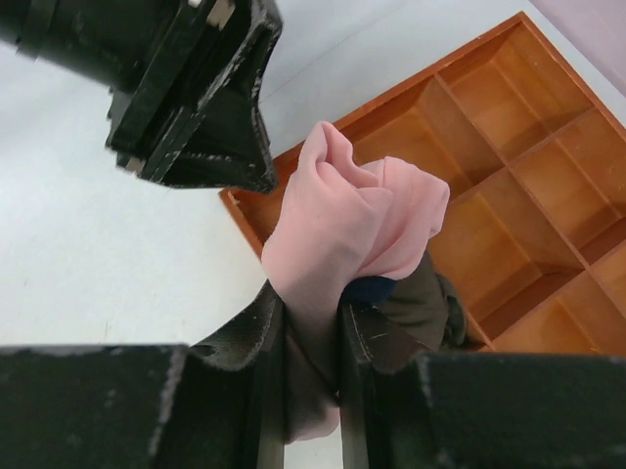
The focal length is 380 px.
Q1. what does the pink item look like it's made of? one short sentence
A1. It looks like soft fabric.

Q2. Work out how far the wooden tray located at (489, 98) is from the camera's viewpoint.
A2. 0.321 m

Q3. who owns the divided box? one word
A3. Unknown

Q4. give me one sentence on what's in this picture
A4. Black gripper fingers are pinching a bunched-up pink cloth above an orange-brown compartment box with some dark fabric in it, on a white surface.

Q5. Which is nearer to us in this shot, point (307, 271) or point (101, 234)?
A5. point (307, 271)

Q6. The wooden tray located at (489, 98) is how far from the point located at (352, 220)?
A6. 0.273 m

